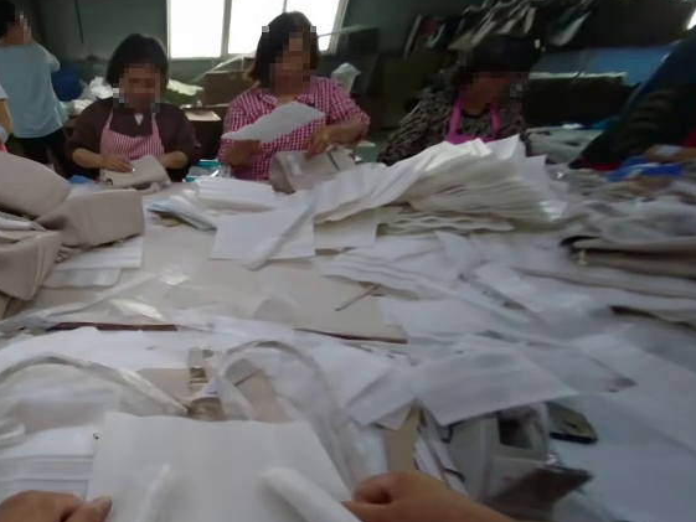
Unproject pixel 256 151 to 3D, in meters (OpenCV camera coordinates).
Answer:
(-0.342, -0.555, 1.608)

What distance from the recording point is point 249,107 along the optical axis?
1.583m

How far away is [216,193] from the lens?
114.0 centimetres

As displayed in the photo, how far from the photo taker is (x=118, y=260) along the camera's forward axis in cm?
78.6

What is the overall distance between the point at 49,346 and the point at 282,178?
1.170 meters

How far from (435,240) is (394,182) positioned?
204 mm

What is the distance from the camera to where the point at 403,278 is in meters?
0.909

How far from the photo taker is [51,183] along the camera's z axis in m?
0.828

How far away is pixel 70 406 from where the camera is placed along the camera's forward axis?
1.157ft

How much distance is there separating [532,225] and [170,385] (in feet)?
3.066

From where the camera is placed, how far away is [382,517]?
0.924 feet

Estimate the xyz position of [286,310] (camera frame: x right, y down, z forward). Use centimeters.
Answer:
(-9.5, 11.1, 69.7)

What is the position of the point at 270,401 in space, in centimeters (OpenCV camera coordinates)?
(-8.2, 23.4, 47.5)

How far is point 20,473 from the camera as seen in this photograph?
27.3 cm

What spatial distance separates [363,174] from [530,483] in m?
0.925

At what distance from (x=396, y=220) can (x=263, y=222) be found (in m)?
0.308

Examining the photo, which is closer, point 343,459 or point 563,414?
point 343,459

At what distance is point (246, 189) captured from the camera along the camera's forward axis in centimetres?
121.7

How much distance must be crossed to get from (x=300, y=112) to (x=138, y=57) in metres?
0.662
